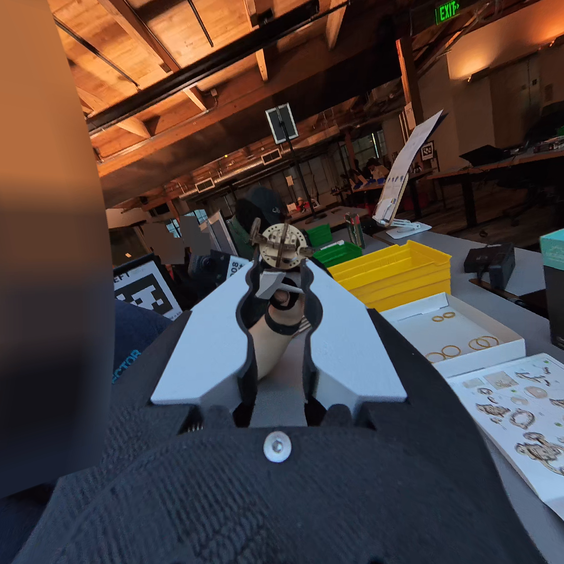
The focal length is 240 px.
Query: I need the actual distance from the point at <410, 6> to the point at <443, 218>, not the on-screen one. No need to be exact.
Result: about 3.5 meters
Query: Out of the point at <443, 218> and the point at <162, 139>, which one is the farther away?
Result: the point at <162, 139>
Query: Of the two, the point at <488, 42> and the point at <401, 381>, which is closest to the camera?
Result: the point at <401, 381>
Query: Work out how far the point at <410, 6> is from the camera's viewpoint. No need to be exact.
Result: about 3.9 meters
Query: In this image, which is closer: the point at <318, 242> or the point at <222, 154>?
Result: the point at <318, 242>
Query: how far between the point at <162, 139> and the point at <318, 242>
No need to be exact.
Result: about 4.8 meters
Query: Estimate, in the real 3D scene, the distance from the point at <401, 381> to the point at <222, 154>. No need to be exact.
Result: about 5.5 meters
